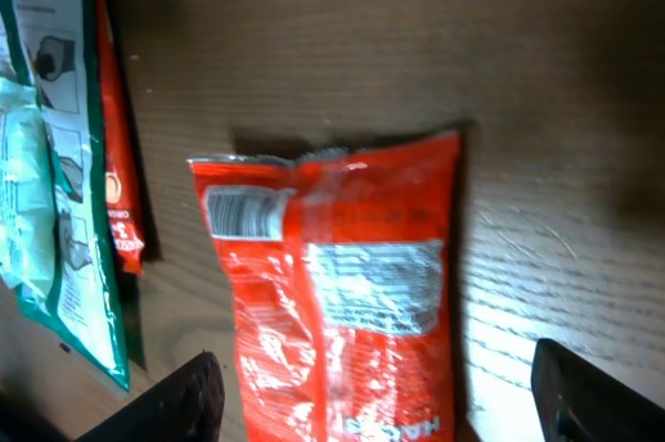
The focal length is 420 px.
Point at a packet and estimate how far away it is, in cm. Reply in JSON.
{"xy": [8, 213], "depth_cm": 24.4}
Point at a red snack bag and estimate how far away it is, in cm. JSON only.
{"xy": [326, 222], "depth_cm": 13.5}
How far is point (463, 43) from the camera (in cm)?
12.9
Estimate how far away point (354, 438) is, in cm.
14.8
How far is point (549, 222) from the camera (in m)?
0.13
